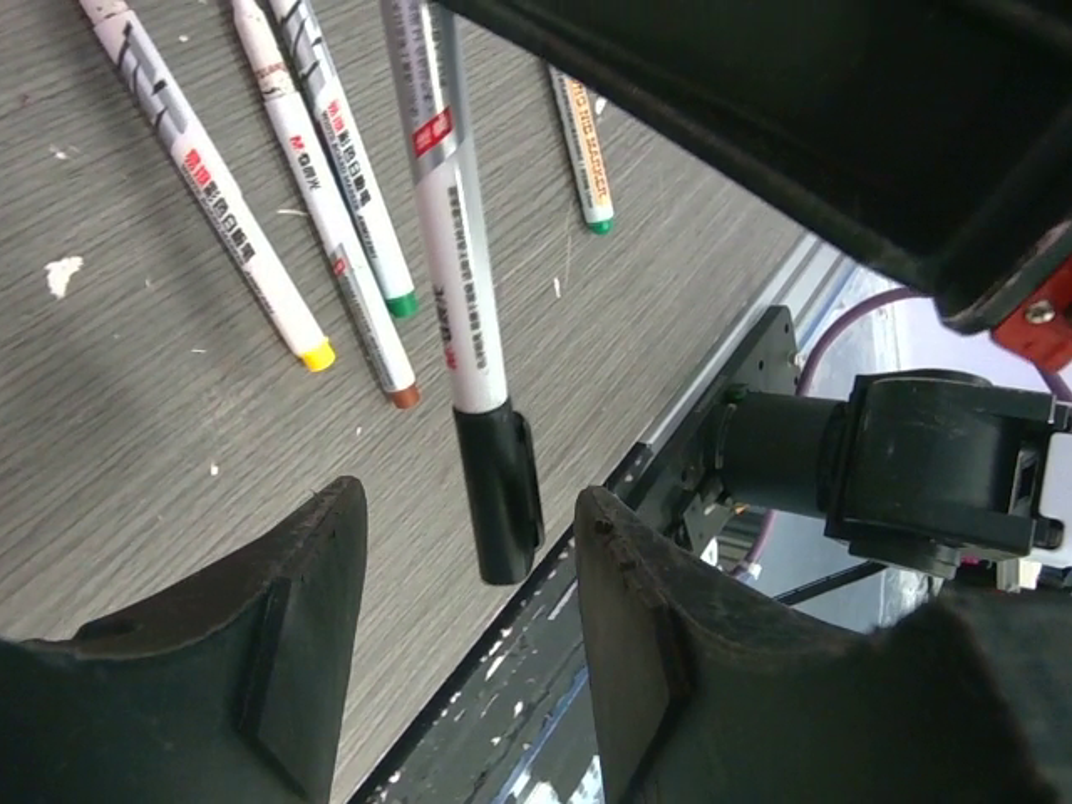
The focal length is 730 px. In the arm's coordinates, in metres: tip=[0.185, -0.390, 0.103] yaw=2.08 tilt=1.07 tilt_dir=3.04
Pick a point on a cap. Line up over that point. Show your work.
Cap: pixel (319, 359)
Going straight down, the gripper lands at: (466, 493)
Error right in the picture ~ 0.015 m, ignoring height (the point only appears left of the landing spot because of the viewpoint)
Error up in the picture ~ 0.027 m
Picture right, in the arm's axes = (cos(yaw), sin(yaw)) = (cos(2.08), sin(2.08)) = (-0.487, 0.873)
Picture up, in the arm's axes = (-sin(yaw), cos(yaw)) = (-0.873, -0.487)
Move = error right * picture right + error up * picture up = 0.015 * (-0.487, 0.873) + 0.027 * (-0.873, -0.487) = (-0.031, 0.000) m
New position = tip + move = (0.185, -0.390) + (-0.031, 0.000) = (0.154, -0.390) m
Length of the move = sqrt((-0.031)**2 + 0.000**2) = 0.031 m
Lined up already (within 0.02 m)? 0.031 >= 0.02, so no
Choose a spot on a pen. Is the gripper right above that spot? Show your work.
Pen: pixel (422, 37)
Going straight down, the gripper lands at: (466, 493)
Error right in the picture ~ -0.038 m
Error up in the picture ~ 0.071 m
Picture right, in the arm's axes = (cos(yaw), sin(yaw)) = (cos(2.08), sin(2.08)) = (-0.487, 0.873)
Picture up, in the arm's axes = (-sin(yaw), cos(yaw)) = (-0.873, -0.487)
Move = error right * picture right + error up * picture up = -0.038 * (-0.487, 0.873) + 0.071 * (-0.873, -0.487) = (-0.043, -0.068) m
New position = tip + move = (0.185, -0.390) + (-0.043, -0.068) = (0.142, -0.458) m
Length of the move = sqrt((-0.043)**2 + (-0.068)**2) = 0.080 m
Lined up (within 0.02 m)? 0.080 >= 0.02, so no
